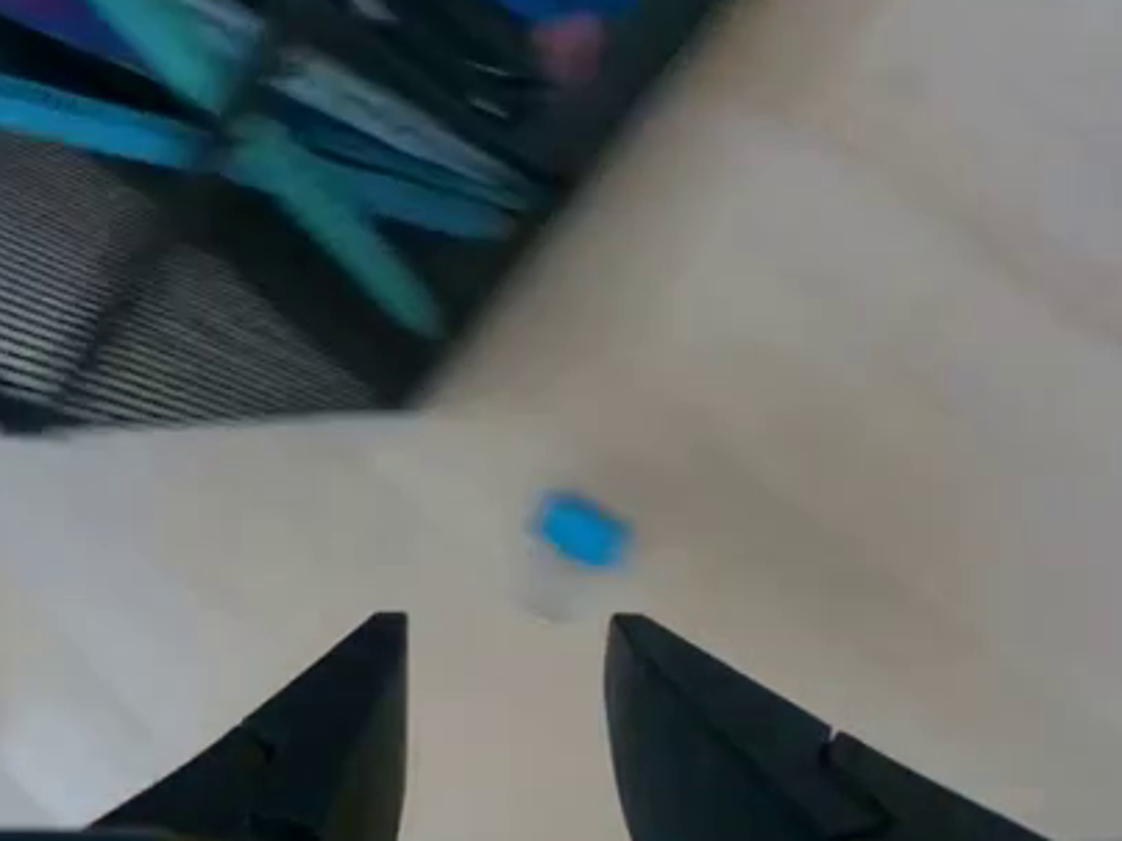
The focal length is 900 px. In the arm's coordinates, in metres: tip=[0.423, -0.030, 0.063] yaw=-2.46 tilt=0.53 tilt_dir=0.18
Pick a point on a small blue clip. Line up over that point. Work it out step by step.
Small blue clip: at (580, 533)
Spot straight below the gripper: (642, 567)
Offset right in the image ≈ -0.011 m
Offset up in the image ≈ 0.006 m
Image right, in the arm's axes = (cos(yaw), sin(yaw)) = (cos(-2.46), sin(-2.46)) = (-0.777, -0.630)
Image up, in the arm's axes = (-sin(yaw), cos(yaw)) = (0.630, -0.777)
Move = offset right × image right + offset up × image up = -0.011 × (-0.777, -0.630) + 0.006 × (0.630, -0.777) = (0.012, 0.002) m
Goal = tip + move = (0.423, -0.030) + (0.012, 0.002) = (0.435, -0.028) m
Length of the move = √(0.012² + 0.002²) = 0.012 m
Lined up before the move (within 0.02 m)? 0.012 < 0.02, so yes
